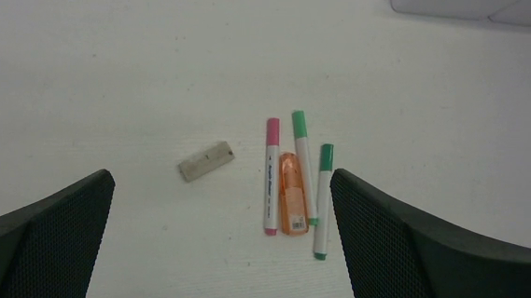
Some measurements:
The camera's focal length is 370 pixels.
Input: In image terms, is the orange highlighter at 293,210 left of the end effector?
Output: no
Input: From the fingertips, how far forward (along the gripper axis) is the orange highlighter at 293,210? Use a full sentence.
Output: Along where the gripper points, the separation between its tips and the orange highlighter at 293,210 is 10.8 cm.
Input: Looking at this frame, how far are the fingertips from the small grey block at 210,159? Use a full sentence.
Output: The distance separating the small grey block at 210,159 from the fingertips is 21.9 cm.
